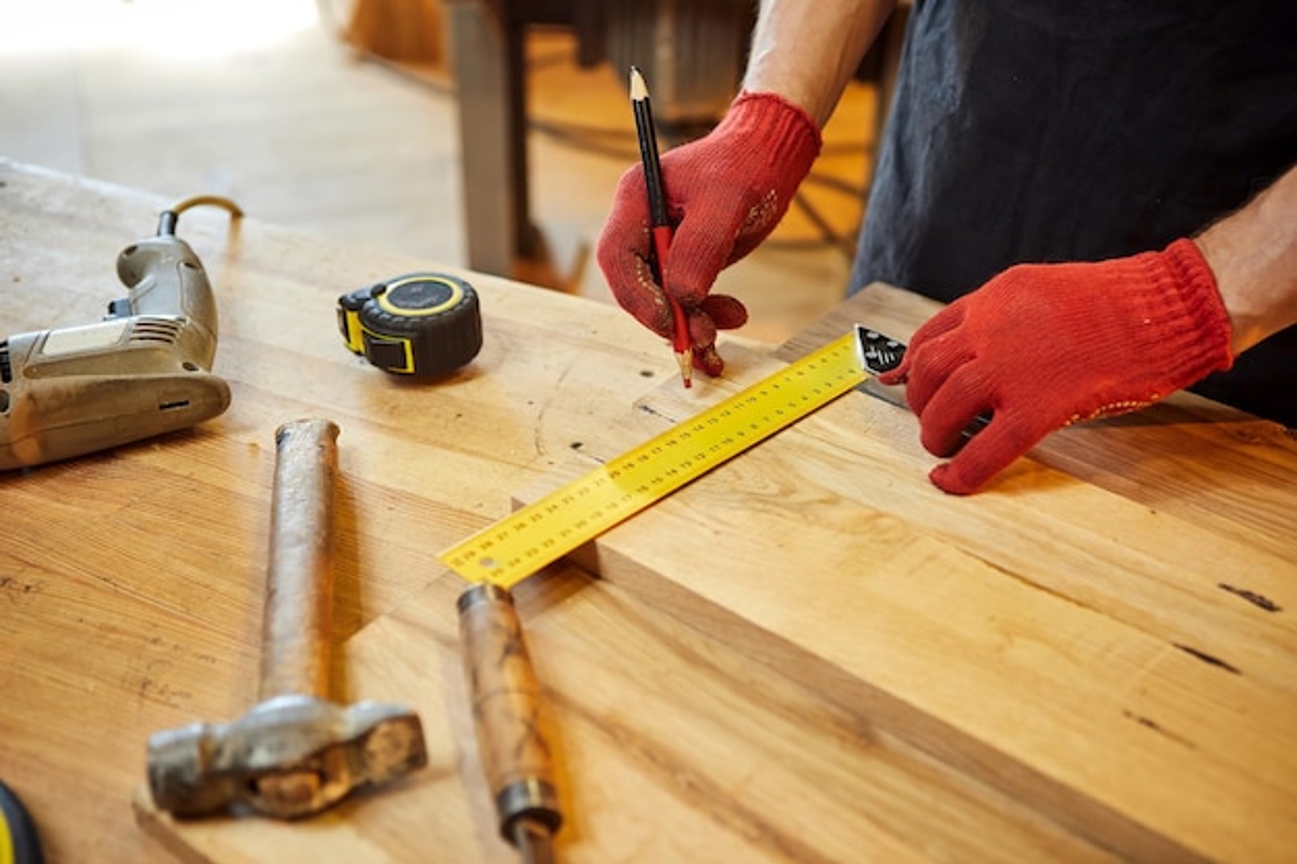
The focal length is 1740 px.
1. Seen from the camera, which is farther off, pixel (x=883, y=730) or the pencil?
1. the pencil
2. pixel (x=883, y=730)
1
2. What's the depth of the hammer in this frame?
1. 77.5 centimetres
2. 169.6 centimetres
1
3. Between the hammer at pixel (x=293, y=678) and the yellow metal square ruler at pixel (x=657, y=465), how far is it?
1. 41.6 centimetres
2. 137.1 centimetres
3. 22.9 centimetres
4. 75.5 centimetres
3
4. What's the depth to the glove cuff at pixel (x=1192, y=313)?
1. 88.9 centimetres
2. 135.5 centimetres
1
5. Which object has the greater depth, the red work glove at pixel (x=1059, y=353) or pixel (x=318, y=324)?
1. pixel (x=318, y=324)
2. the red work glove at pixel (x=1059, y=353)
1
